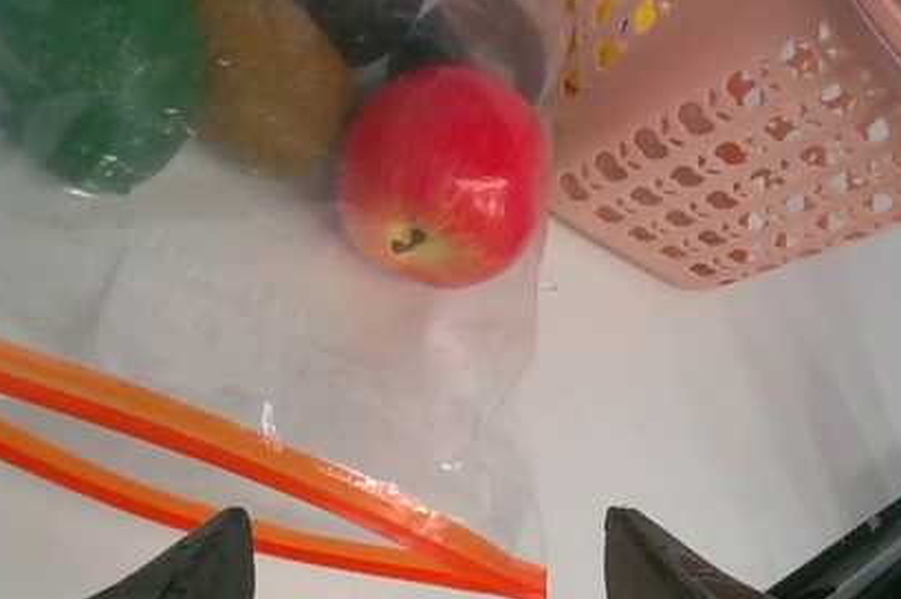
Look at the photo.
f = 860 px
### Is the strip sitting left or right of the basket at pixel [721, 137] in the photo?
left

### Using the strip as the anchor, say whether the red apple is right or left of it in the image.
right

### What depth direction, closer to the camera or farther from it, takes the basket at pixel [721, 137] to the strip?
closer

